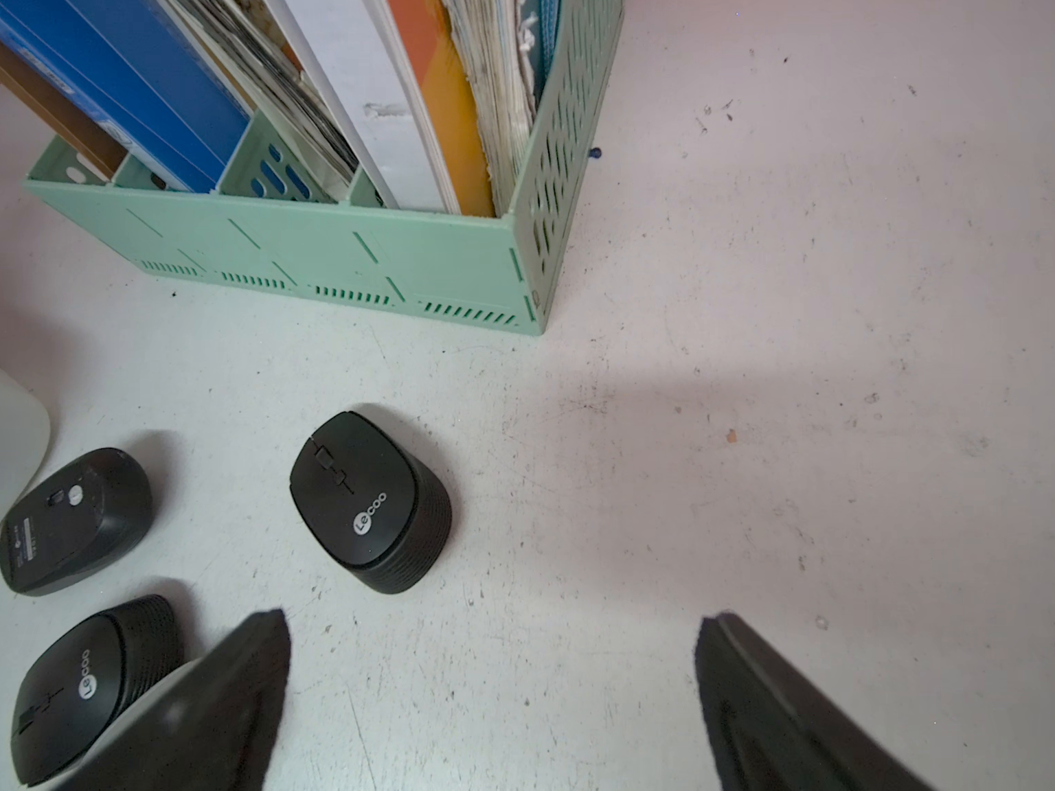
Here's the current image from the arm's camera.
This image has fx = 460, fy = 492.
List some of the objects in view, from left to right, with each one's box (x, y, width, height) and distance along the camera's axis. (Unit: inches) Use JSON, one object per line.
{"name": "black computer mouse", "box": [11, 595, 172, 191], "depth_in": 8.9}
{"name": "black computer mouse", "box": [290, 411, 161, 182], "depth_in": 8.6}

